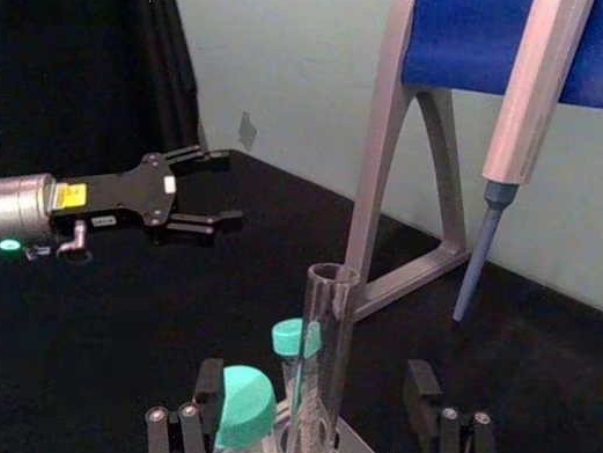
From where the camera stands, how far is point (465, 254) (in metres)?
0.477

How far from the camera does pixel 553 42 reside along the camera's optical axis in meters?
0.228

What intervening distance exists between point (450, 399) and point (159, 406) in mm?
214

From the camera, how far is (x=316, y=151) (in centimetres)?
69.3

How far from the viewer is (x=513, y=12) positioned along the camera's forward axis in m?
0.270

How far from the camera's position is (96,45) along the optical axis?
0.857 metres

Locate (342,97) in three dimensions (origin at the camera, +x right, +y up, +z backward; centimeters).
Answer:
(5.3, 17.0, -60.4)

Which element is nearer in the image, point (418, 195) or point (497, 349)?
point (497, 349)

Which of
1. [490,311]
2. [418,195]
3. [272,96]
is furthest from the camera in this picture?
[272,96]

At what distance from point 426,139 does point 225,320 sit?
0.962 ft

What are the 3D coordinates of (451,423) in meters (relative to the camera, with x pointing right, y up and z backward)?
(0.045, -0.059, -0.135)

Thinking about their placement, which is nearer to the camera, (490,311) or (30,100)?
(490,311)

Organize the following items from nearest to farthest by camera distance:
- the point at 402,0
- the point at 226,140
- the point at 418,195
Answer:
the point at 402,0, the point at 418,195, the point at 226,140

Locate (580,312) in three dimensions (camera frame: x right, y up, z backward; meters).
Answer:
(0.243, -0.075, -0.396)

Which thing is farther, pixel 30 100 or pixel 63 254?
pixel 30 100

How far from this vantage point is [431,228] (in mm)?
547

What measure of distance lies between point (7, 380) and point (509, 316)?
0.430 meters

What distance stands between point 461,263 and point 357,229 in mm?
156

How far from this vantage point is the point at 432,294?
438 millimetres

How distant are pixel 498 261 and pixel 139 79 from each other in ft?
2.546

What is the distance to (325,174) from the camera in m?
0.691

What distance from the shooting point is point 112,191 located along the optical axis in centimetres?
37.2

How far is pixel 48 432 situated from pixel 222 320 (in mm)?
161
